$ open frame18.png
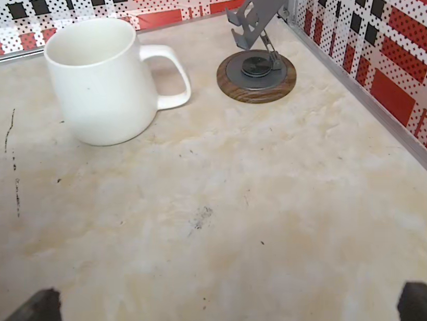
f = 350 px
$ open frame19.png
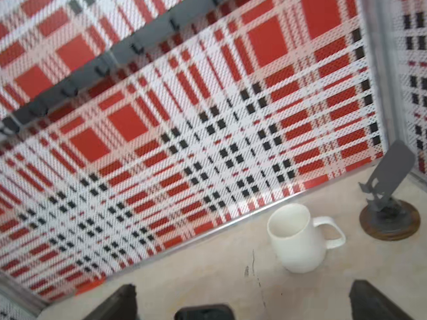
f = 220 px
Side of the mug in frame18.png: left.
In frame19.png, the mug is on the right.
